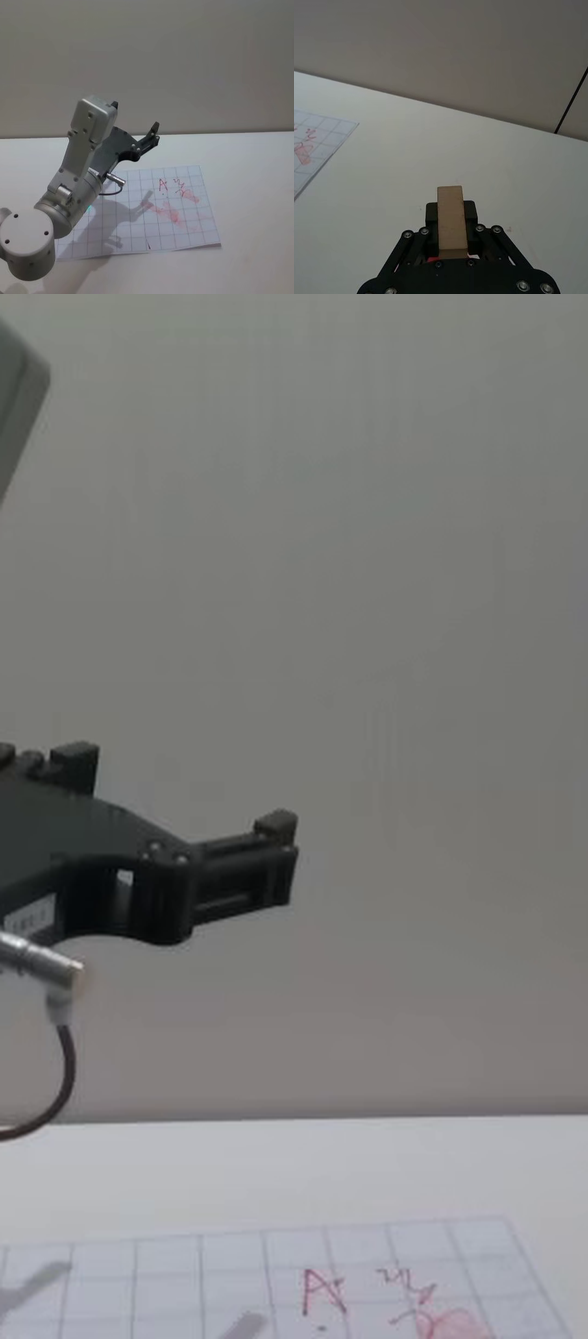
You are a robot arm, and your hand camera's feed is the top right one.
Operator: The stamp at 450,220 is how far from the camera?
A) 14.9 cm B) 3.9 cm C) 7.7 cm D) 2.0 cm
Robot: A) 14.9 cm
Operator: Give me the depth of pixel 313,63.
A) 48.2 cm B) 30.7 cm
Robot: A) 48.2 cm
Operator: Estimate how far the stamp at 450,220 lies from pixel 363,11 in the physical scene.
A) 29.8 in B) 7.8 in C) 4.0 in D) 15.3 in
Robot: D) 15.3 in
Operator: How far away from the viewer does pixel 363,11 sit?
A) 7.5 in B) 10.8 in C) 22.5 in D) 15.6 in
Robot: D) 15.6 in
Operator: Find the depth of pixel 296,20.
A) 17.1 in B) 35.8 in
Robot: A) 17.1 in
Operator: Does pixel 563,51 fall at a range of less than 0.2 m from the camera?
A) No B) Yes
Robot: A) No
